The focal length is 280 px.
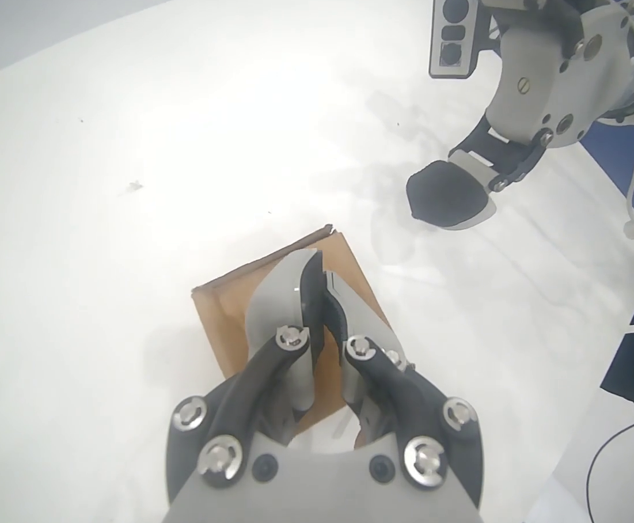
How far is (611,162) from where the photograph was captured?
33.5 centimetres

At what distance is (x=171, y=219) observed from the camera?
219 millimetres

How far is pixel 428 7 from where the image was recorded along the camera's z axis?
1.222ft

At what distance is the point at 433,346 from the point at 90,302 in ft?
0.862

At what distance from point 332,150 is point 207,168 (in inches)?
4.50

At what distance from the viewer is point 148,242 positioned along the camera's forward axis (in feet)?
0.689

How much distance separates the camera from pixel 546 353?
0.243 m

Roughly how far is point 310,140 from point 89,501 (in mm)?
317

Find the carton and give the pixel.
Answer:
(225, 314)

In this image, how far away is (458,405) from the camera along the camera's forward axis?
6.8cm

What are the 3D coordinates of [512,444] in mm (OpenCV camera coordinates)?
(166, 155, 211)

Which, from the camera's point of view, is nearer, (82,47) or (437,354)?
(437,354)

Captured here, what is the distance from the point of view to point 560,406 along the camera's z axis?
0.752 ft

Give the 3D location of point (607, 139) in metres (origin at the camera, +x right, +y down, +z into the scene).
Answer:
(0.381, -0.162, 0.331)

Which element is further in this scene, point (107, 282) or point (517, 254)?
point (517, 254)

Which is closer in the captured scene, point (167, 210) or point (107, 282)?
point (107, 282)

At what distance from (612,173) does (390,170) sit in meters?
0.337

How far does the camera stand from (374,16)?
13.47 inches
